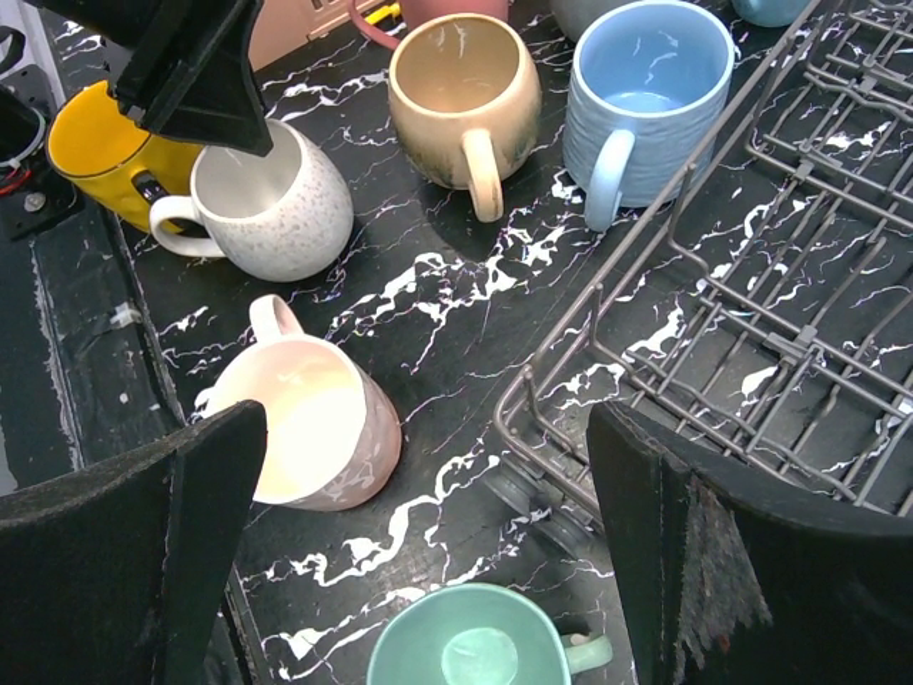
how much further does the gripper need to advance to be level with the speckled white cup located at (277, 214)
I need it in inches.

Around 7.7in to go.

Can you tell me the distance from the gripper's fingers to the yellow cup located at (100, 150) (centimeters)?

The yellow cup located at (100, 150) is 41.1cm away.

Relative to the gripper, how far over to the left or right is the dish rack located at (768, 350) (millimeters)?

Best guess: 200mm right.

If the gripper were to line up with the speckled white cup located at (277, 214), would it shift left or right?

The speckled white cup located at (277, 214)? left.

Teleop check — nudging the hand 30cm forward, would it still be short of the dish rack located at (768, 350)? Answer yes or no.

no

